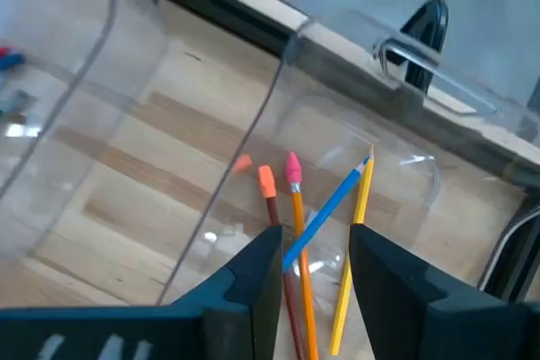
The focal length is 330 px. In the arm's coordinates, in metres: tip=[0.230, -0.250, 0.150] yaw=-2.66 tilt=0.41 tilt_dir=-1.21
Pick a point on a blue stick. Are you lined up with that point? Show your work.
Blue stick: at (323, 217)
Going straight down, the gripper lands at: (293, 213)
Error right in the image ~ 0.024 m
Error up in the image ~ -0.004 m
Image right, in the arm's axes = (cos(yaw), sin(yaw)) = (cos(-2.66), sin(-2.66)) = (-0.886, -0.463)
Image up, in the arm's axes = (-sin(yaw), cos(yaw)) = (0.463, -0.886)
Move = error right * image right + error up * image up = 0.024 * (-0.886, -0.463) + (-0.004) * (0.463, -0.886) = (-0.023, -0.008) m
Goal = tip + move = (0.230, -0.250) + (-0.023, -0.008) = (0.207, -0.258) m
Length of the move = sqrt((-0.023)**2 + (-0.008)**2) = 0.024 m
Lined up (within 0.02 m)? 0.024 >= 0.02, so no
